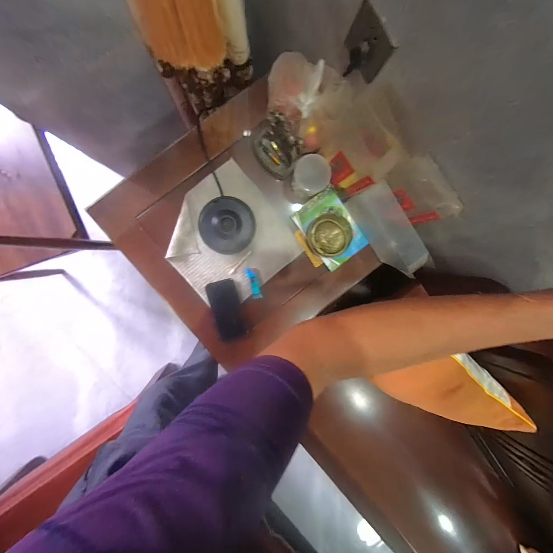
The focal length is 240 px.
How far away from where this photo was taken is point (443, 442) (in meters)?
1.292

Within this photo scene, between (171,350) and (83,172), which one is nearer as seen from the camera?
(83,172)

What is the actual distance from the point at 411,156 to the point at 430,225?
0.186 m

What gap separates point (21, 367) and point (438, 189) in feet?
5.653

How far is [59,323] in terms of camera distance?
111.5 centimetres

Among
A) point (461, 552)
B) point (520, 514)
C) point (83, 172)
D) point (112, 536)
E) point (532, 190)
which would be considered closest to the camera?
point (112, 536)

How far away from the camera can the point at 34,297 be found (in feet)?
3.523

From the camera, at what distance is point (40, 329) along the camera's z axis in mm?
1104

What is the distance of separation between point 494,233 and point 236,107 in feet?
2.622

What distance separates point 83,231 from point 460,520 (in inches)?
86.59

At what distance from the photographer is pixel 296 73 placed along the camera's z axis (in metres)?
0.485

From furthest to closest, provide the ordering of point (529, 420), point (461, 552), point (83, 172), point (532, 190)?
point (461, 552), point (83, 172), point (529, 420), point (532, 190)

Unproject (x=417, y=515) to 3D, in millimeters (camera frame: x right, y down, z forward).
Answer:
(848, 1442, 1431)

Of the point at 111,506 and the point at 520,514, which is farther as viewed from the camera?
the point at 520,514

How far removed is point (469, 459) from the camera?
1.173 m

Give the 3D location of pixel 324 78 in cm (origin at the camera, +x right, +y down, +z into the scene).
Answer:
(9.6, -40.1, 47.9)

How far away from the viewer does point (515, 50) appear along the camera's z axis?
302mm

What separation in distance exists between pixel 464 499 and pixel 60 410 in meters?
2.082

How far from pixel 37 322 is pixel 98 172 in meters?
0.758

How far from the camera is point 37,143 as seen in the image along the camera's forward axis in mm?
653

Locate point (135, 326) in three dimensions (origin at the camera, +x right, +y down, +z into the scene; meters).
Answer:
(-0.691, 0.243, 1.163)

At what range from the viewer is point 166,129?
0.771m

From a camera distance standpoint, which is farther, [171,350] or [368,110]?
[171,350]
